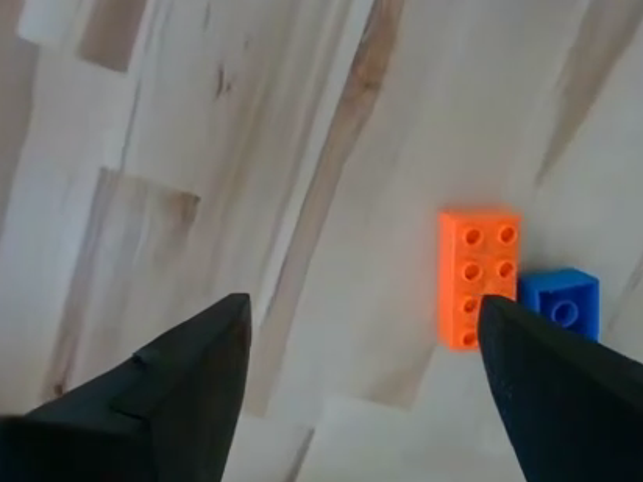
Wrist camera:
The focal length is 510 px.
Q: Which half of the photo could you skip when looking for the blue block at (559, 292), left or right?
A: left
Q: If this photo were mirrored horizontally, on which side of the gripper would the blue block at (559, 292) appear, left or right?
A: left
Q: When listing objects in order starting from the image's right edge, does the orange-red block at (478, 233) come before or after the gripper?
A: before
